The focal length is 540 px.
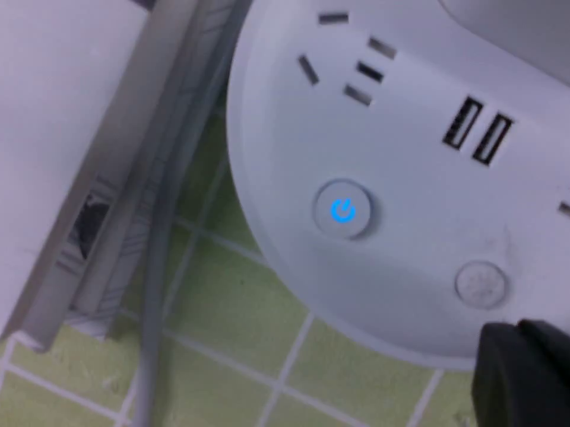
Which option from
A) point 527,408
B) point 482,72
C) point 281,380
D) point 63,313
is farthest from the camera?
point 281,380

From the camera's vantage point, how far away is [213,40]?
0.514 feet

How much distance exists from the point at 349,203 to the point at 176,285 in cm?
7.8

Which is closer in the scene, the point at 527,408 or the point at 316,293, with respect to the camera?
the point at 527,408

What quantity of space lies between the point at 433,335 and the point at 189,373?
0.300ft

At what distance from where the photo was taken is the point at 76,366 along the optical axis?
20.1 cm

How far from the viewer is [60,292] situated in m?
0.167

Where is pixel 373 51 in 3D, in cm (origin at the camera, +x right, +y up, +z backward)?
(2.2, 4.1, -13.6)

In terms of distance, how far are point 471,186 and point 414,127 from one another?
21 mm

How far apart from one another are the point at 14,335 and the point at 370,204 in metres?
0.113

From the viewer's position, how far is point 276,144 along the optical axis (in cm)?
14.5

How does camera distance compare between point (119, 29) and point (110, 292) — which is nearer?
point (119, 29)

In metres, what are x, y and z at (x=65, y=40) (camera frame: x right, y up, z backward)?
(-0.055, 0.043, -0.140)

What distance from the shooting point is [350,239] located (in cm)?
14.6

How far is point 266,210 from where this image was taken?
151mm

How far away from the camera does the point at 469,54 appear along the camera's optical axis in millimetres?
133

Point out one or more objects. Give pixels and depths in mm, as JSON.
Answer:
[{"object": "plain button", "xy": [480, 285], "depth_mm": 141}, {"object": "power button", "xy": [342, 210], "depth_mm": 142}]

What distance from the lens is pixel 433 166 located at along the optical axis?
0.455 ft
